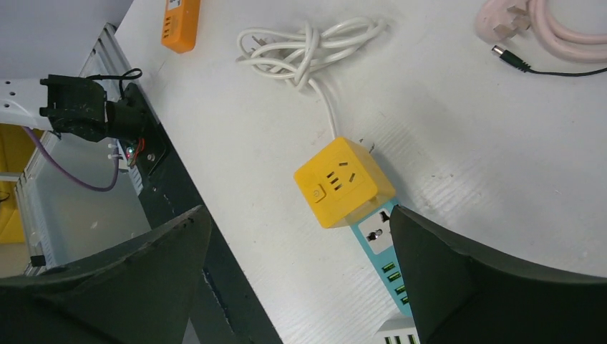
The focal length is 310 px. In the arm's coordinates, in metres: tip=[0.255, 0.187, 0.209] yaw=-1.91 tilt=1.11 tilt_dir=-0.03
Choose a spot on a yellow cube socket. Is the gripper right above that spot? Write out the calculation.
Yellow cube socket: at (346, 188)
Going straight down, the gripper lands at: (401, 215)
Offset right in the picture ≈ -0.020 m
Offset up in the picture ≈ 0.021 m
Picture right, in the arm's axes = (cos(yaw), sin(yaw)) = (cos(-1.91), sin(-1.91)) = (-0.333, -0.943)
Picture up, in the arm's axes = (-sin(yaw), cos(yaw)) = (0.943, -0.333)
Move = offset right × picture right + offset up × picture up = -0.020 × (-0.333, -0.943) + 0.021 × (0.943, -0.333) = (0.026, 0.012) m
Target = tip + move = (0.255, 0.187) + (0.026, 0.012) = (0.281, 0.199) m
Length of the move = √(0.026² + 0.012²) = 0.029 m
Lined up (within 0.02 m)? 0.029 ≥ 0.02, so no
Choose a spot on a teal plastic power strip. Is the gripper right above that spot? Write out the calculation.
Teal plastic power strip: at (371, 228)
Going straight down, the gripper lands at: (401, 215)
Offset right in the picture ≈ -0.021 m
Offset up in the picture ≈ -0.014 m
Picture right, in the arm's axes = (cos(yaw), sin(yaw)) = (cos(-1.91), sin(-1.91)) = (-0.333, -0.943)
Picture up, in the arm's axes = (-sin(yaw), cos(yaw)) = (0.943, -0.333)
Move = offset right × picture right + offset up × picture up = -0.021 × (-0.333, -0.943) + (-0.014) × (0.943, -0.333) = (-0.006, 0.024) m
Target = tip + move = (0.255, 0.187) + (-0.006, 0.024) = (0.249, 0.211) m
Length of the move = √((-0.006)² + 0.024²) = 0.025 m
Lined up (within 0.02 m)? 0.025 ≥ 0.02, so no
